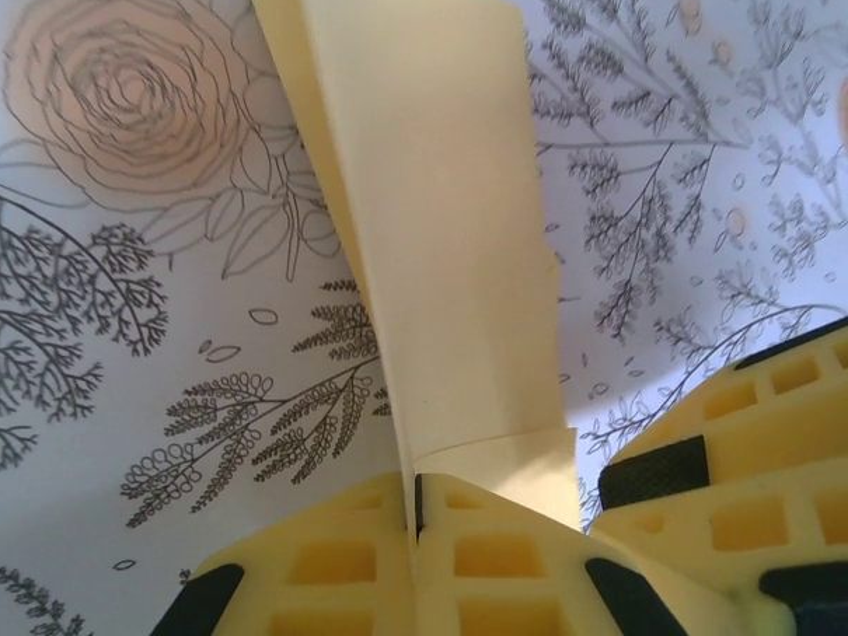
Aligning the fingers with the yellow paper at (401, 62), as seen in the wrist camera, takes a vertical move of 67 mm up.
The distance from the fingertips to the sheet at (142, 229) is 68 mm.
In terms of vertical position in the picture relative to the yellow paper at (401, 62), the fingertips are further down.
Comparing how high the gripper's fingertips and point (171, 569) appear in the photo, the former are higher.
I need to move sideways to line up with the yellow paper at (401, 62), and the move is 3 mm left.
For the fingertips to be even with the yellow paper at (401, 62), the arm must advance 60 mm.
